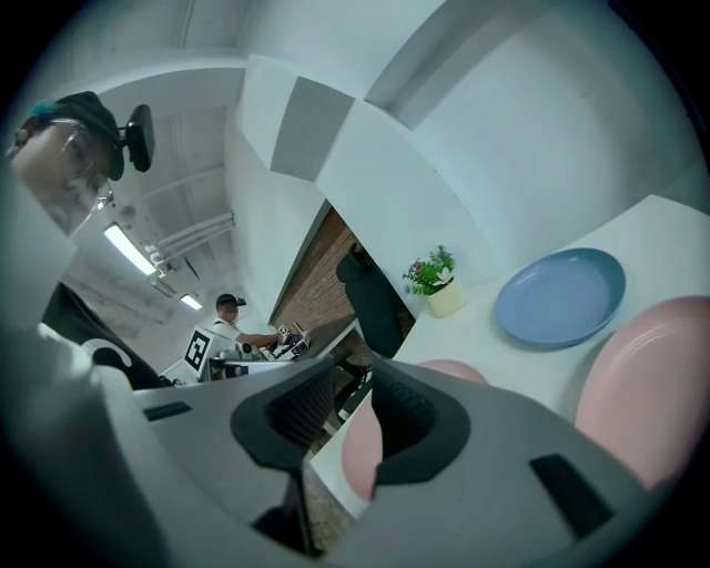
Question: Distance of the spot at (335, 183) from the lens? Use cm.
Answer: It's 64.5cm away.

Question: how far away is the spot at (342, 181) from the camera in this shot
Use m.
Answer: The depth is 0.619m.

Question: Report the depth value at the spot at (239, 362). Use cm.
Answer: Roughly 18.6cm from the viewpoint.

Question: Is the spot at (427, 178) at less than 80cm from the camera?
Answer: Yes.

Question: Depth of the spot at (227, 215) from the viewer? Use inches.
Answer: It's about 78.7in away.

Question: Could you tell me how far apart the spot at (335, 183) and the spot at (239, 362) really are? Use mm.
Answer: My estimate is 696mm.

